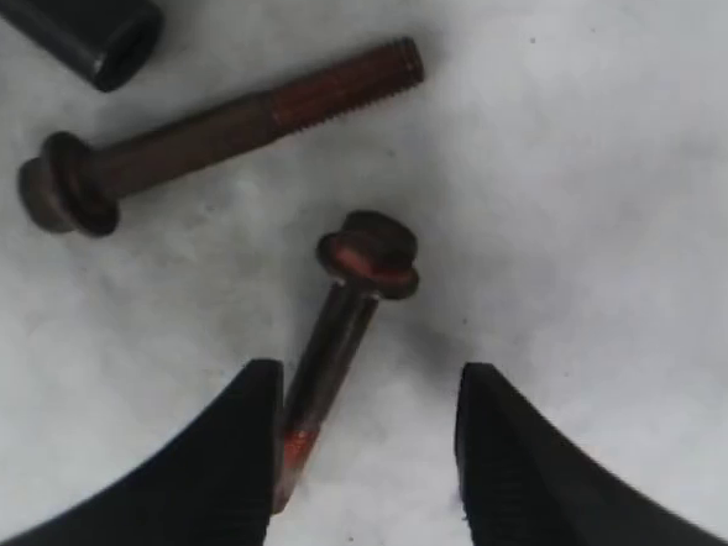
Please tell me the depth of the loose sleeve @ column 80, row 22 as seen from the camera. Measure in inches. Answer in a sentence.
It's 3.9 inches away.
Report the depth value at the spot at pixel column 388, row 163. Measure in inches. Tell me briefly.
4.7 inches from the camera.
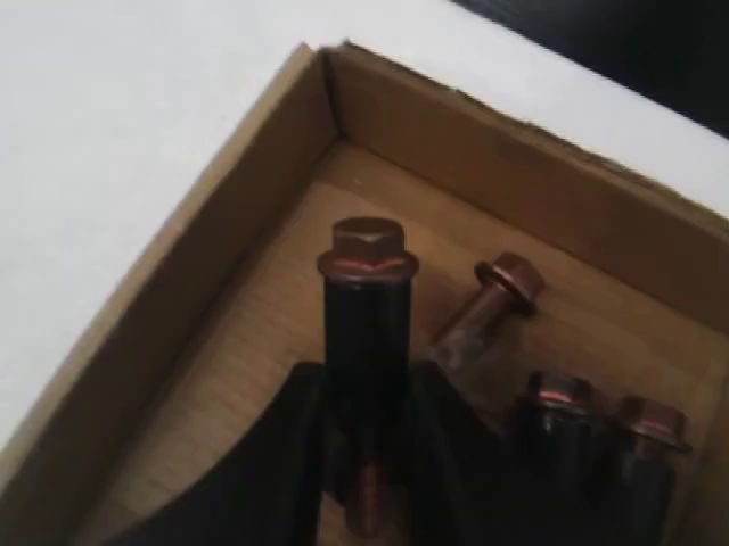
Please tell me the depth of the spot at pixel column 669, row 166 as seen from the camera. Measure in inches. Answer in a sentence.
It's 7.4 inches away.
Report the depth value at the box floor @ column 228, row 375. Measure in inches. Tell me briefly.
6.3 inches from the camera.
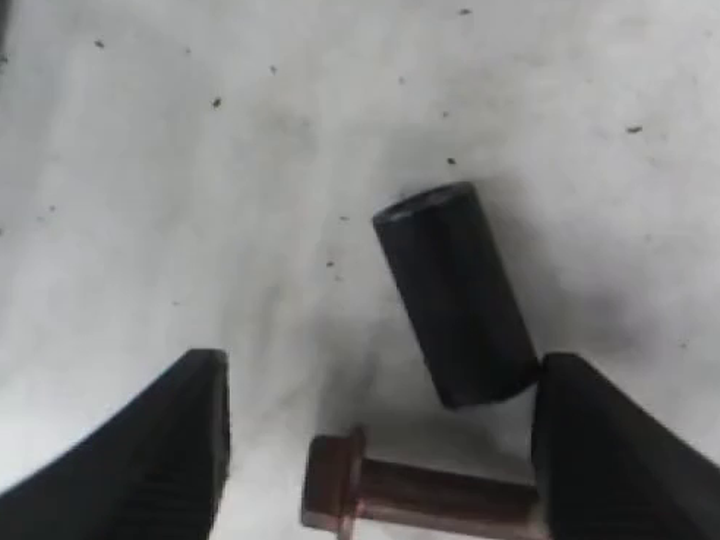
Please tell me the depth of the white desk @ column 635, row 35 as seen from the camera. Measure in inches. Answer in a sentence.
It's 4.7 inches away.
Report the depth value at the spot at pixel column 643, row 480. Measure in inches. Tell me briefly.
3.3 inches from the camera.
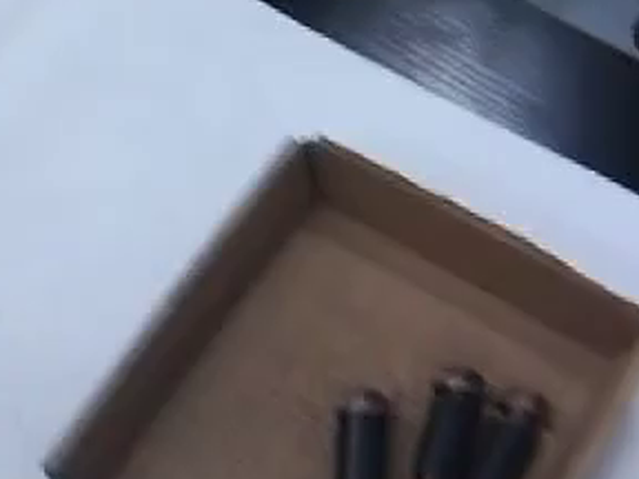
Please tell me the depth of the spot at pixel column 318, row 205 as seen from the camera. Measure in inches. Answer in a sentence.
It's 17.1 inches away.
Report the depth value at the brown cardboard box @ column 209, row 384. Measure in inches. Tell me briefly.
16.1 inches from the camera.
